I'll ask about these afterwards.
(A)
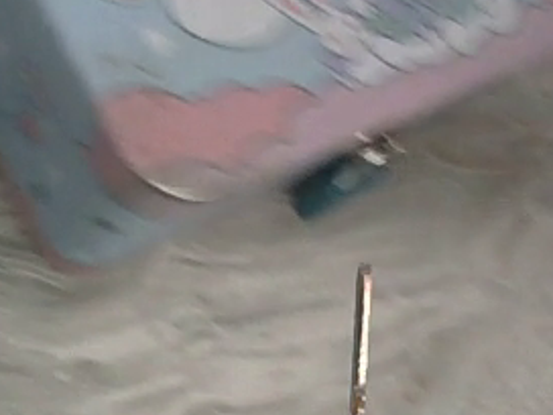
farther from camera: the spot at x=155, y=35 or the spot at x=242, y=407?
The spot at x=242, y=407

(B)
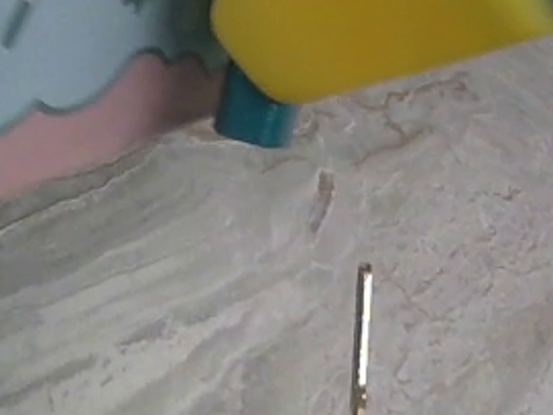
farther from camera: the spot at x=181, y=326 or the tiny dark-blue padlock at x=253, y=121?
The spot at x=181, y=326

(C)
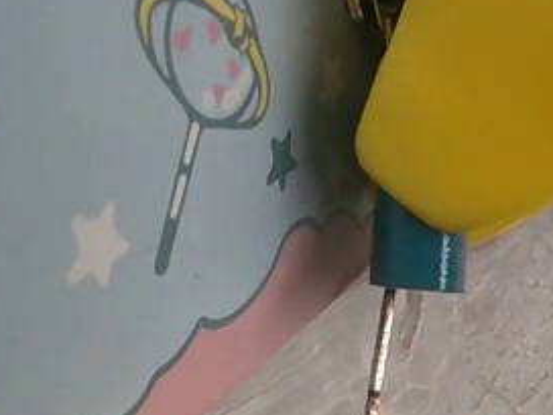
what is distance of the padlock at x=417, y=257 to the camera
8.0 cm

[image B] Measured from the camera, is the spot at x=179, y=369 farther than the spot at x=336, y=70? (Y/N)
Y

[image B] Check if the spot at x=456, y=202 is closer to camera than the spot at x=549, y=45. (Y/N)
Y

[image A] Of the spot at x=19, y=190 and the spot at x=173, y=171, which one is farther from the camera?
The spot at x=19, y=190

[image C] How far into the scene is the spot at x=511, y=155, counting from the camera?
6.8 cm

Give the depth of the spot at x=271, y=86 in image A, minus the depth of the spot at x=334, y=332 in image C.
-4.8 cm

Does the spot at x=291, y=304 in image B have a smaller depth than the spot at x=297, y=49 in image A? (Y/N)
N

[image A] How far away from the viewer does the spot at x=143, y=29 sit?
15.8 cm

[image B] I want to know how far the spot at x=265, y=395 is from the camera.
19.8 cm

